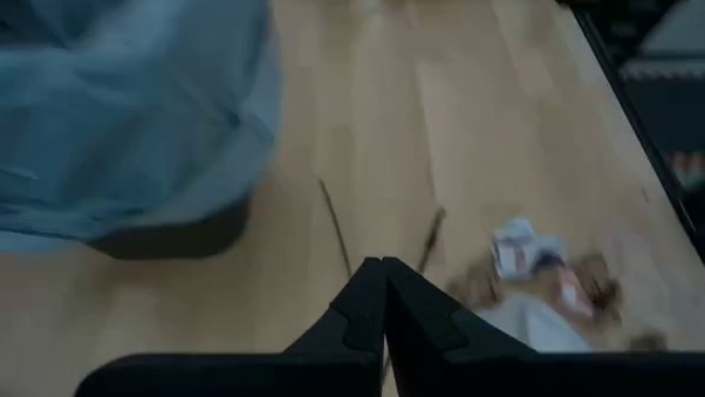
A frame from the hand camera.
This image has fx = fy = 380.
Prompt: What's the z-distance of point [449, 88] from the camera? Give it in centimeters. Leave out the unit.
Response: 48.4

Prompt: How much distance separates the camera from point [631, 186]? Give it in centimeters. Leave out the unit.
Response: 40.6

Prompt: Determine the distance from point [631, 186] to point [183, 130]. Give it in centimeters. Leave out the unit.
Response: 44.2

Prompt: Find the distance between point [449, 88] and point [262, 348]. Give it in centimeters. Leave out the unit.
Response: 37.2

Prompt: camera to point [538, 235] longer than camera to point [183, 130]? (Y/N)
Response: Y

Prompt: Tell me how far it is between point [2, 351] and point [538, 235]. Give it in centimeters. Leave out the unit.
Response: 48.9

